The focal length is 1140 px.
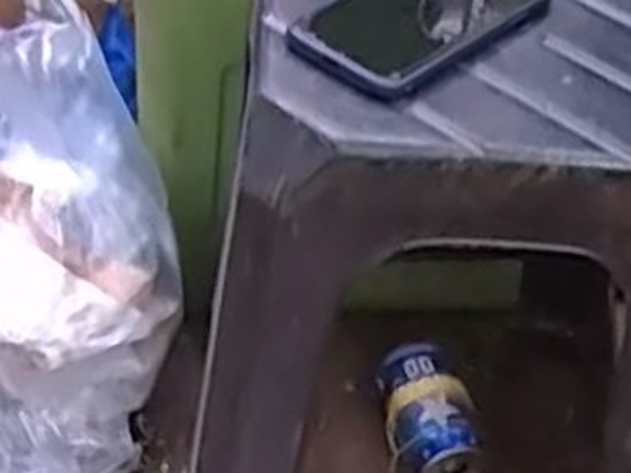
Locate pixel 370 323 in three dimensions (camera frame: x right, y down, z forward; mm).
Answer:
(51, 80, 1065)

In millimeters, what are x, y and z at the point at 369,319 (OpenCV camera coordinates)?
(50, 77, 1065)

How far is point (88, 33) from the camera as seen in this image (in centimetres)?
90.8

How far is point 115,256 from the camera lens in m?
0.888

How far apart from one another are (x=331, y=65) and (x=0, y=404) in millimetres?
485

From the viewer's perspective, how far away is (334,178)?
55.3 cm

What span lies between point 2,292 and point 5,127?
12.9 centimetres

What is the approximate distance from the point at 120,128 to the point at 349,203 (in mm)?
386

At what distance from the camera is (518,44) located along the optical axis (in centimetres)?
62.1

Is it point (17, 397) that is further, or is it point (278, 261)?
point (17, 397)

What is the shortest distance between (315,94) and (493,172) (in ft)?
0.324

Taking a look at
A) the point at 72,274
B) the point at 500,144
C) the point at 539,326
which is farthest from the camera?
the point at 539,326

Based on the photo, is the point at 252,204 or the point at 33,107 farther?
the point at 33,107

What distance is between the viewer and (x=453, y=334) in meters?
1.057

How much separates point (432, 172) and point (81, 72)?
0.437 m

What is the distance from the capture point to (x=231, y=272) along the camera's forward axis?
592mm

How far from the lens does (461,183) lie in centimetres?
55.2

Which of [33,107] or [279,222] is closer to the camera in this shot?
[279,222]

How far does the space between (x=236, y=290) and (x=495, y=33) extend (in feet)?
0.651

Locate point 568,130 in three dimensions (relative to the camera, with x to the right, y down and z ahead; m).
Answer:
(0.128, -0.054, 0.577)

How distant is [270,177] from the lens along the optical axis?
1.851 ft

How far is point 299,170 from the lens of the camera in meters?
0.554

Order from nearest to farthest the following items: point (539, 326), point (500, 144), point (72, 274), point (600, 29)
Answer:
point (500, 144)
point (600, 29)
point (72, 274)
point (539, 326)
